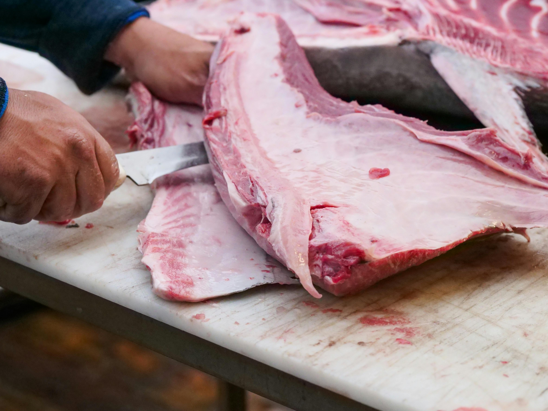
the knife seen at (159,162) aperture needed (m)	0.04
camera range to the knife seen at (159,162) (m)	1.09
